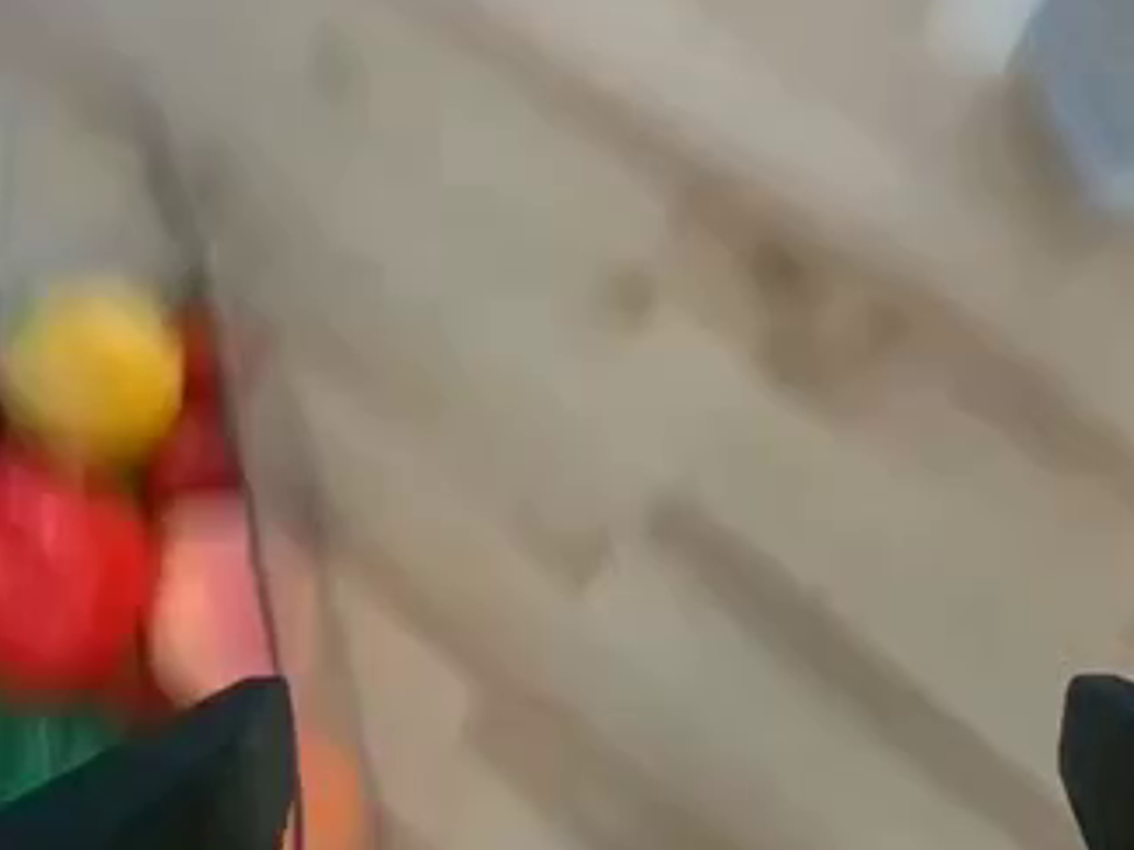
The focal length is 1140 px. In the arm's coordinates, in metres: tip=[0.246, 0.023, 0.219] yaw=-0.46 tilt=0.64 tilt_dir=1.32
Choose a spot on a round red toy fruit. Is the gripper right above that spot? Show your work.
Round red toy fruit: at (36, 547)
Where the gripper would land: (762, 801)
Gap right in the image ≈ -0.180 m
Gap up in the image ≈ 0.060 m
Image right, in the arm's axes = (cos(yaw), sin(yaw)) = (cos(-0.46), sin(-0.46)) = (0.896, -0.444)
Image up, in the arm's axes = (-sin(yaw), cos(yaw)) = (0.444, 0.896)
Move = gap right × image right + gap up × image up = -0.180 × (0.896, -0.444) + 0.060 × (0.444, 0.896) = (-0.135, 0.134) m
New position = tip + move = (0.246, 0.023) + (-0.135, 0.134) = (0.111, 0.157) m
Distance to move = √((-0.135)² + 0.134²) = 0.190 m
Lined up (within 0.02 m)? 0.190 ≥ 0.02, so no
